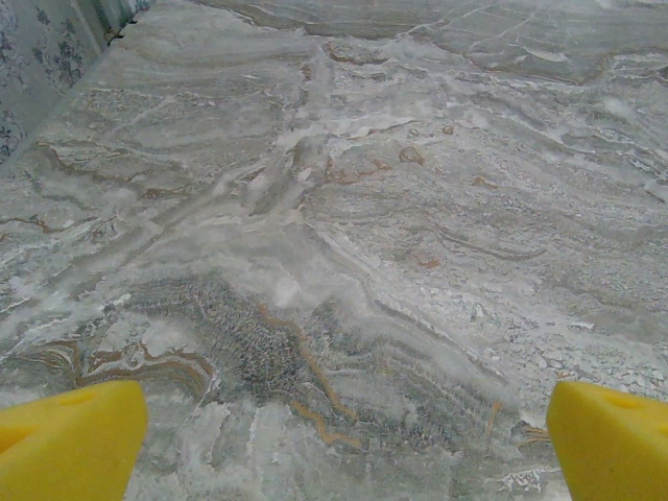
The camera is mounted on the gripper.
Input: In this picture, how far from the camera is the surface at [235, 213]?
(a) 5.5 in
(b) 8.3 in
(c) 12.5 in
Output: (b) 8.3 in
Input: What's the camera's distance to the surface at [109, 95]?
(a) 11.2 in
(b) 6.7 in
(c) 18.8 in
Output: (a) 11.2 in
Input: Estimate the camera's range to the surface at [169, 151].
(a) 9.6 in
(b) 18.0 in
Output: (a) 9.6 in
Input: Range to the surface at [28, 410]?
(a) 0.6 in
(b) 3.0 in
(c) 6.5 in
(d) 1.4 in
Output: (b) 3.0 in
